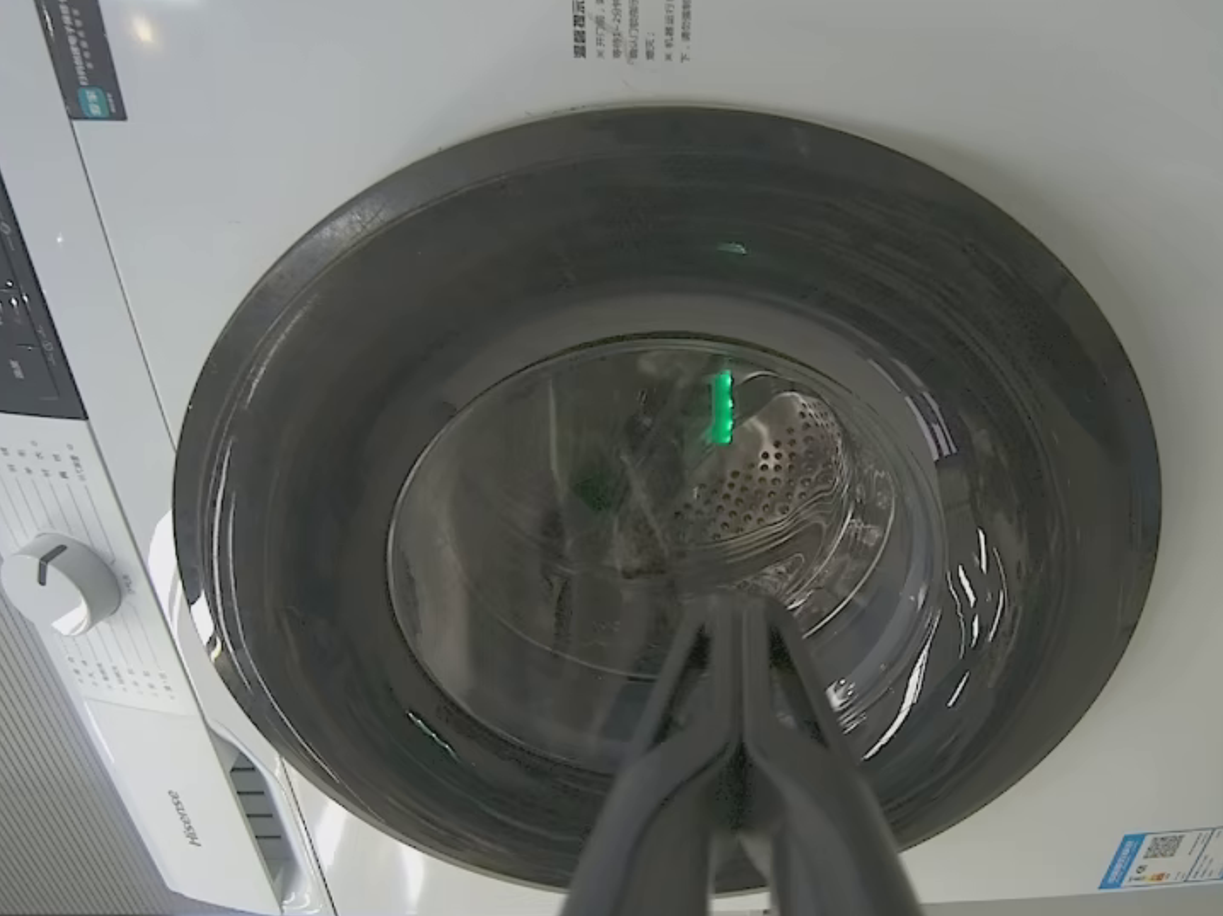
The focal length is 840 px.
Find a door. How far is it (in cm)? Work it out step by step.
Pixel: (305, 435)
Edge pixels: (178, 547), (1150, 429)
Span in pixels = √((1150 − 178)² + (547 − 429)²) = 979 px
Physical span ≈ 41.5 cm
Distance = focal length × physical span ÷ span in pixels = 840 × 41.5 ÷ 979 = 35.6 cm
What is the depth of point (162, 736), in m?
0.48
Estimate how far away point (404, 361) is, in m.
0.33
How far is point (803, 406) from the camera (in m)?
0.43
